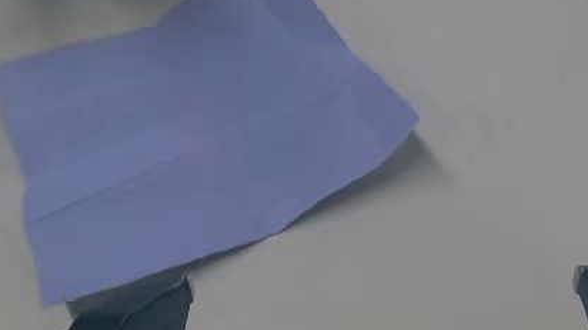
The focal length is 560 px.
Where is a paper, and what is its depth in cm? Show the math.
Pixel: (176, 140)
Edges: (25, 203), (345, 46)
Apparent size = sqrt((345 - 25)^2 + (203 - 46)^2) = 356 px
Actual size: about 13.5 cm
Depth = focal length * actual size / apparent size = 560 * 13.5 / 356 = 21.2 cm
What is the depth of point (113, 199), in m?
0.19
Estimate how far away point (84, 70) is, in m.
0.23
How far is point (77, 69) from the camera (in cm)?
22.8
